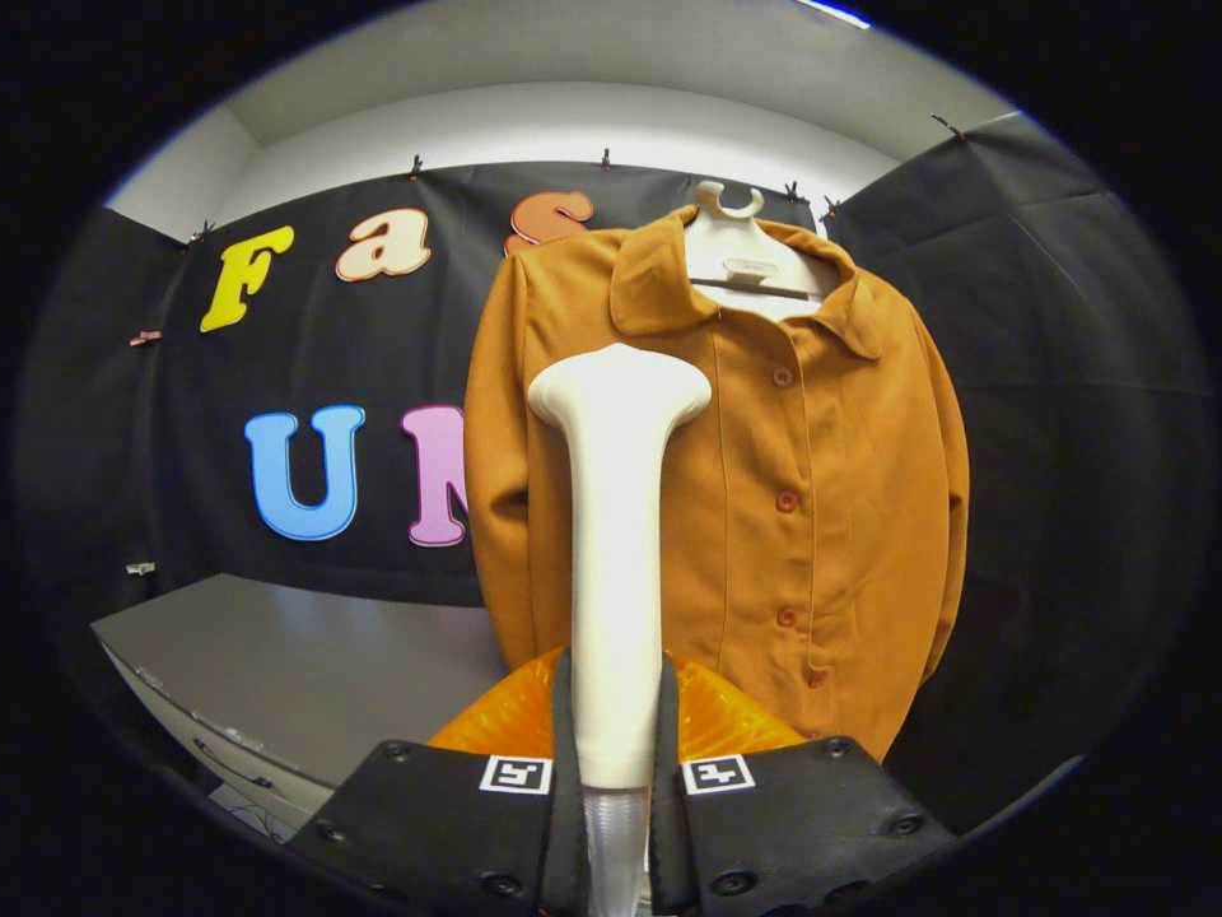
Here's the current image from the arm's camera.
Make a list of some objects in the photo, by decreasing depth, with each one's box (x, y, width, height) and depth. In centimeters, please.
1. pink letter: [401, 405, 66, 143]; 76.8 cm
2. blue letter U: [244, 405, 120, 135]; 66.0 cm
3. white clothes hanger: [684, 181, 155, 139]; 30.4 cm
4. orange button-up shirt: [465, 206, 504, 554]; 28.3 cm

